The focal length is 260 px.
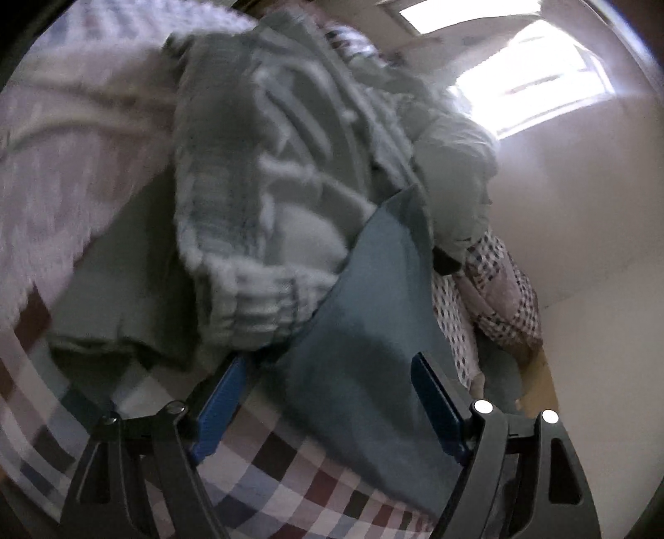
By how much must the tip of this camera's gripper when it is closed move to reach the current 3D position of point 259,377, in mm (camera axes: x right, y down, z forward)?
(-39, 17, 6)

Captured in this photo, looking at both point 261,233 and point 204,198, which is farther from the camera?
point 261,233

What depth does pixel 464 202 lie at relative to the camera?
44.9cm

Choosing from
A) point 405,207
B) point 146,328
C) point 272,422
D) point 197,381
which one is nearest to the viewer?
point 146,328

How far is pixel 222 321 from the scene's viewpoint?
0.10 metres

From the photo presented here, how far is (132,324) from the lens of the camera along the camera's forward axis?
0.08m

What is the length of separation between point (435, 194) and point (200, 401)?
1.664 ft

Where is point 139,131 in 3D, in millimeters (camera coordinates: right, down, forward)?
(-117, -97, 104)

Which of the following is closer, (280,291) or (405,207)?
(280,291)

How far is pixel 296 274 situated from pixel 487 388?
1104 mm

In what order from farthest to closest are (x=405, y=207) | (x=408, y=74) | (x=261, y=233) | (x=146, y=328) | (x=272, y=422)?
1. (x=408, y=74)
2. (x=405, y=207)
3. (x=261, y=233)
4. (x=272, y=422)
5. (x=146, y=328)

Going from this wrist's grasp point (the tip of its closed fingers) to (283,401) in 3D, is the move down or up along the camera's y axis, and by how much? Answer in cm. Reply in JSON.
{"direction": "down", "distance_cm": 3.4}

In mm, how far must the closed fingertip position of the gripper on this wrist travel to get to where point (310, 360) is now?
16

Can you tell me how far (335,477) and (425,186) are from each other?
49.0 cm

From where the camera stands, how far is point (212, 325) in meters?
0.10

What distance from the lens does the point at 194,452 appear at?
5.5 cm

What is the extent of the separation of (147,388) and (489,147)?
715 mm

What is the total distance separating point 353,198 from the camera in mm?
257

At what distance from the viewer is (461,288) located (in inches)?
34.84

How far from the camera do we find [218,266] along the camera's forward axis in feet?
0.33

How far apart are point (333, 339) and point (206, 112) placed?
0.16 metres

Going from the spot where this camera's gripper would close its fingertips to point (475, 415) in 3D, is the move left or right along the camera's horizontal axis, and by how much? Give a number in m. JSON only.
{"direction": "right", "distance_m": 0.047}

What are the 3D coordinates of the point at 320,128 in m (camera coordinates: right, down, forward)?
(-0.005, -0.134, 0.186)

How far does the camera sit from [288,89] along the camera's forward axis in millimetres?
134

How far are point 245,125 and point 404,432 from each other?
266 mm

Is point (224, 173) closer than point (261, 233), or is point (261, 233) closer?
point (224, 173)

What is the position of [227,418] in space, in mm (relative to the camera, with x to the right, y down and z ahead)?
(-38, 51, 84)
